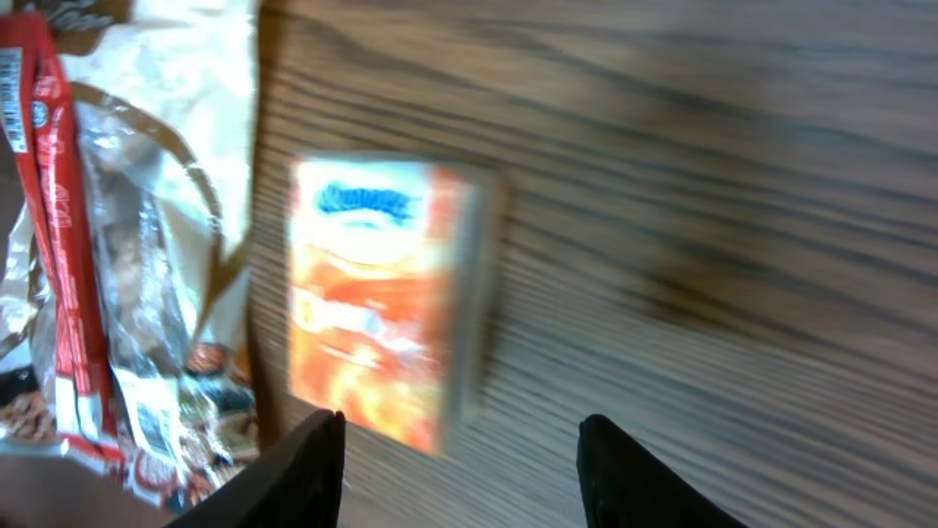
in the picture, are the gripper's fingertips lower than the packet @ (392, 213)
Yes.

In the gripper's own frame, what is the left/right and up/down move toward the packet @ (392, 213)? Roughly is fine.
Move 0.02 metres left and 0.04 metres up.

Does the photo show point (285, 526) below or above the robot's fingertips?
In the photo, point (285, 526) is below the robot's fingertips.

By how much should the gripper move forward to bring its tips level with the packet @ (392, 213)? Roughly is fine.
Still 0.03 metres.

